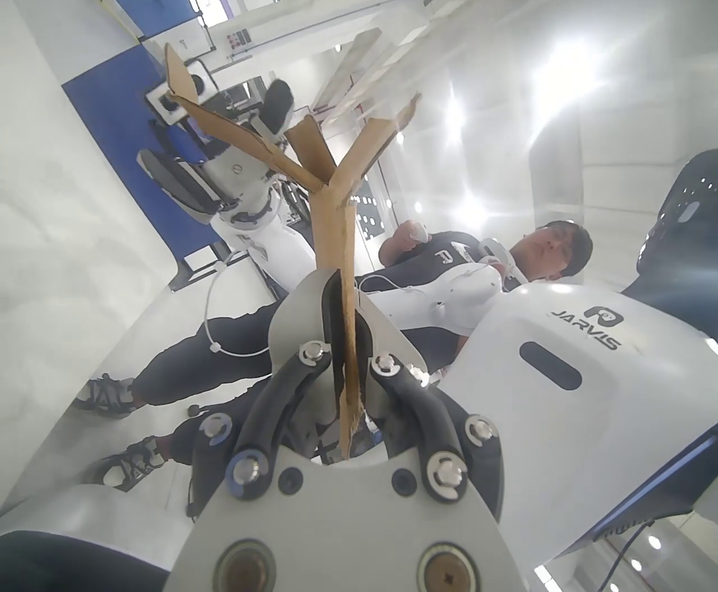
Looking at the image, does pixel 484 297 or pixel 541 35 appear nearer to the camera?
pixel 484 297

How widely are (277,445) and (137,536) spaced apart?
29.73 inches

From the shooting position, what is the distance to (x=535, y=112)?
4.068 m

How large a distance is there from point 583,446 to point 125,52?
0.919 meters

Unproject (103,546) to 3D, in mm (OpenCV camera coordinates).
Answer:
(-442, 451, 422)

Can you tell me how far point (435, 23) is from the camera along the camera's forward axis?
4588mm

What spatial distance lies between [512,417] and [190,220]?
27.06 inches

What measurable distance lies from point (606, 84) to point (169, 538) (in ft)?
18.913

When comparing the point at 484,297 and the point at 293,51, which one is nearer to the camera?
the point at 484,297

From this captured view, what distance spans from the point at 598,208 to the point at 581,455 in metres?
5.507

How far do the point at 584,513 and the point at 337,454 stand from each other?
1.472 m

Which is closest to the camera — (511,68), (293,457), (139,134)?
(293,457)

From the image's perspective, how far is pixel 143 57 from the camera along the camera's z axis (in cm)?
47.5

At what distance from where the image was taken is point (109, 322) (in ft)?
1.012

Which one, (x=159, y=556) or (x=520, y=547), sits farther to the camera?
(x=159, y=556)

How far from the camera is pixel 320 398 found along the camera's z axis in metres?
0.089

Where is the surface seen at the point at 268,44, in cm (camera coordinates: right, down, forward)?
(-142.4, -448.1, 451.6)

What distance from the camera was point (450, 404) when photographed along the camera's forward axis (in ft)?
0.258

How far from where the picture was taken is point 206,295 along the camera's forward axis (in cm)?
231.9

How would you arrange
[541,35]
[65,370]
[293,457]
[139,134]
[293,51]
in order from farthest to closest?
[293,51], [541,35], [139,134], [65,370], [293,457]

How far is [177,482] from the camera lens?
42.71 inches

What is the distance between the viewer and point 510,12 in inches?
142.65

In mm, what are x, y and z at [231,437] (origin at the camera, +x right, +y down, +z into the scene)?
(-30, 37, 69)
